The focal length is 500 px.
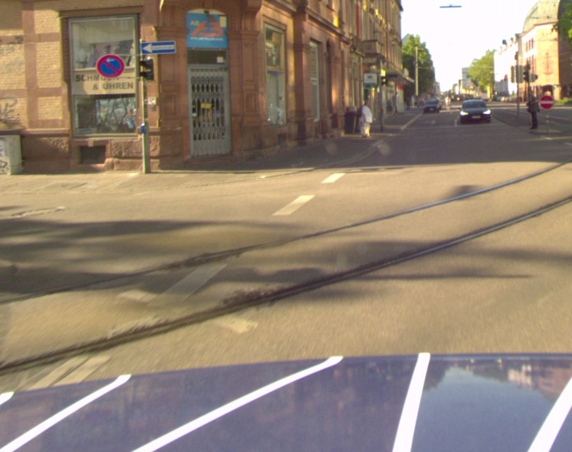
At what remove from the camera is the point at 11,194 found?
14066mm

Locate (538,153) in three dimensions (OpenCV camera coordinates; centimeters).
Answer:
(1137, -295, 2075)

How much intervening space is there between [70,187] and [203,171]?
9.70 ft

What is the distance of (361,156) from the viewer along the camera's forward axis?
14.6 m

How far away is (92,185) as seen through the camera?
14.1 meters

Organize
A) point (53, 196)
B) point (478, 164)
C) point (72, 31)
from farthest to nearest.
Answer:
point (478, 164)
point (72, 31)
point (53, 196)

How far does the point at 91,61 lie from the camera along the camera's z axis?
14.4m

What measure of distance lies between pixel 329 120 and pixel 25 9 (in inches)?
409

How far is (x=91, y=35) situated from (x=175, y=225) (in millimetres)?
8679

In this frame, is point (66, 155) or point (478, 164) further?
point (478, 164)

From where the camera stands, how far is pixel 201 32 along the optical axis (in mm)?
13579

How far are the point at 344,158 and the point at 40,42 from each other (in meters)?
8.47

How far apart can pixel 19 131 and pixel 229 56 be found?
5.83 m

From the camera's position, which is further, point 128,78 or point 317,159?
point 317,159

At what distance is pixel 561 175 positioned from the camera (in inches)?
556

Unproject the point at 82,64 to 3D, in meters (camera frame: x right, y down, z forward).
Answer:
(-5.12, -4.29, 14.33)

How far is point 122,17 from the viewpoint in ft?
43.9

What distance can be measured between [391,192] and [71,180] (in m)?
9.03

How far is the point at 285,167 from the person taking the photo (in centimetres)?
1401

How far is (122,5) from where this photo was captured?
43.5ft

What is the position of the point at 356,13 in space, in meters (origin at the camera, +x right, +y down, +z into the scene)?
(3.90, -12.12, 27.51)

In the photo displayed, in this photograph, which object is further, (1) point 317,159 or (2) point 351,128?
(2) point 351,128

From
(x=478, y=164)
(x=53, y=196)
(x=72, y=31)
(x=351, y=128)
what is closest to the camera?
(x=53, y=196)
